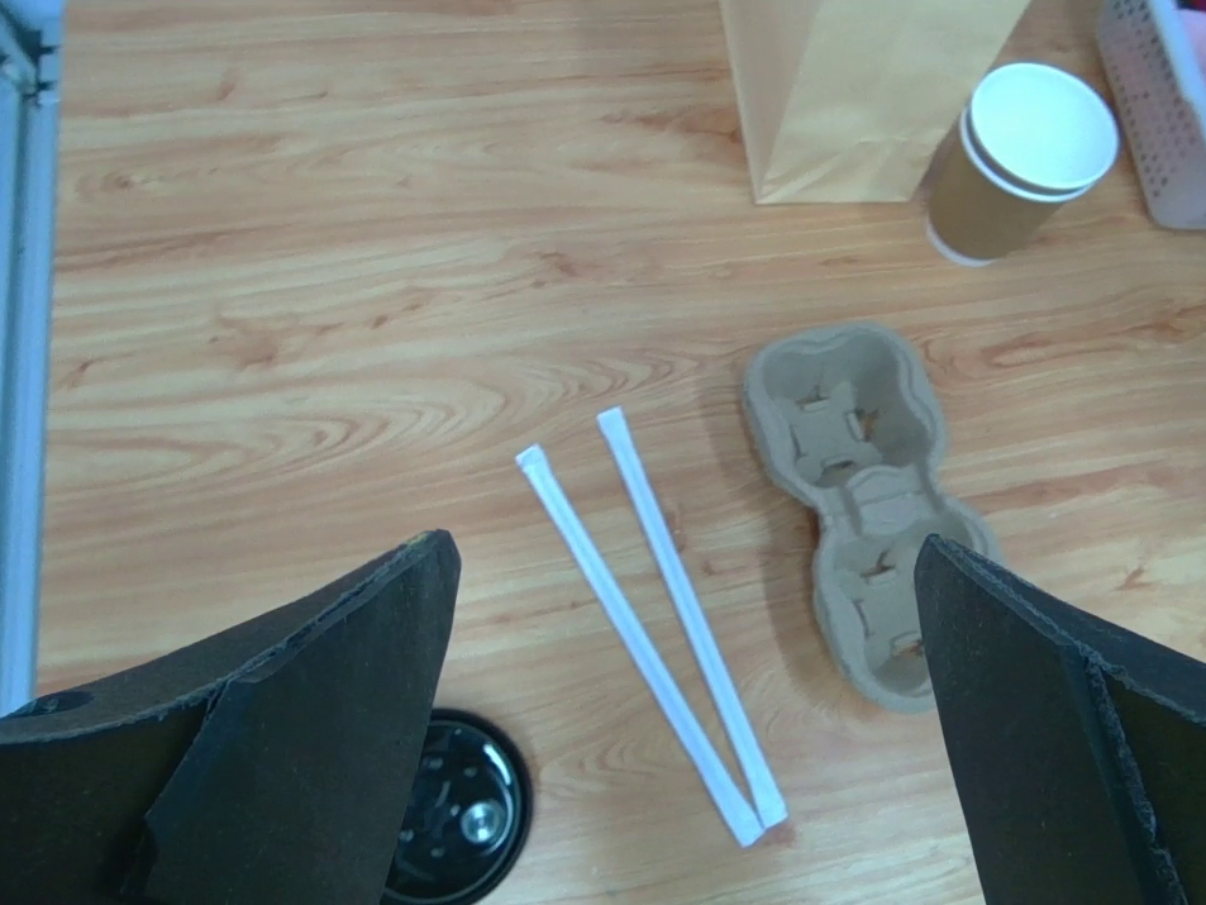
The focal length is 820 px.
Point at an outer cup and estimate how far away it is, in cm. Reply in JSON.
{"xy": [1029, 156], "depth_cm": 46.3}
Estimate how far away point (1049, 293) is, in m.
0.56
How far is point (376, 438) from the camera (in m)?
0.46
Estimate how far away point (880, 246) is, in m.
0.55
